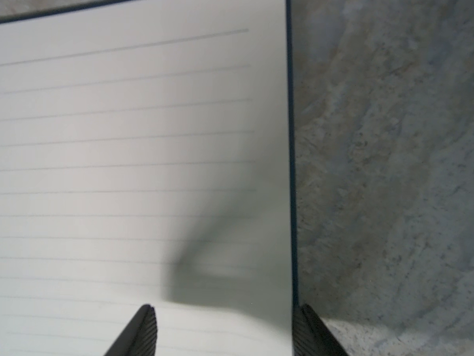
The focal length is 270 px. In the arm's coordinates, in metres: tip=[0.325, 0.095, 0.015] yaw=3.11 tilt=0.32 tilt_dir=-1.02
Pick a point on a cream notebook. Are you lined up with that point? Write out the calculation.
Cream notebook: at (108, 118)
Spot straight below the gripper: (224, 295)
Offset right in the picture ≈ -0.042 m
Offset up in the picture ≈ 0.066 m
Picture right, in the arm's axes = (cos(yaw), sin(yaw)) = (cos(3.11), sin(3.11)) = (-1.000, 0.032)
Picture up, in the arm's axes = (-sin(yaw), cos(yaw)) = (-0.032, -1.000)
Move = offset right × picture right + offset up × picture up = -0.042 × (-1.000, 0.032) + 0.066 × (-0.032, -1.000) = (0.040, -0.067) m
New position = tip + move = (0.325, 0.095) + (0.040, -0.067) = (0.365, 0.028) m
Distance to move = √(0.040² + (-0.067)²) = 0.078 m
Lined up (within 0.02 m)? 0.078 ≥ 0.02, so no
